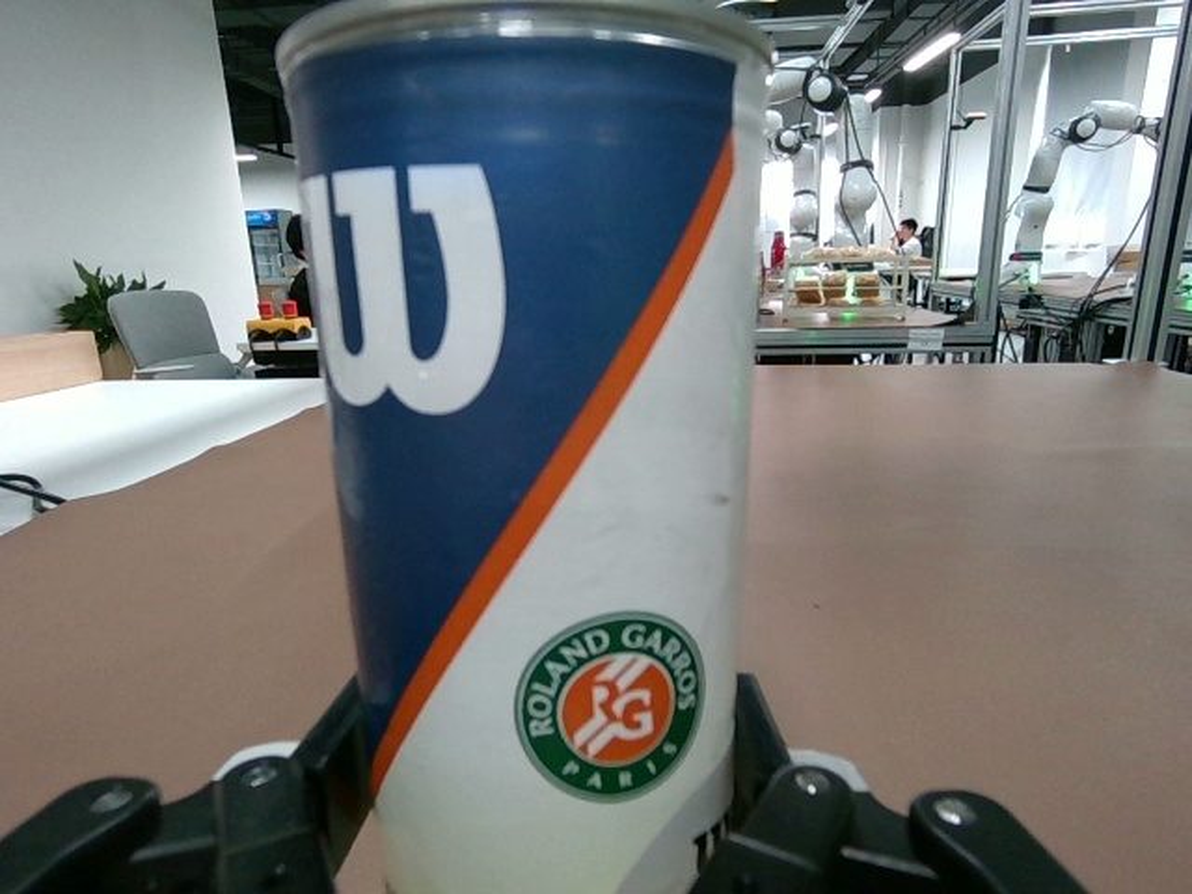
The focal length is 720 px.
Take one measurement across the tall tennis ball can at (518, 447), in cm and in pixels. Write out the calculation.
Actual span: about 6.2 cm
Opposite edges: (334, 447), (747, 447)
Span in pixels = 747 - 334 = 413 px
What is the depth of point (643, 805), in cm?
11.0
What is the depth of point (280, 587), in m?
0.413
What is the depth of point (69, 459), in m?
0.746
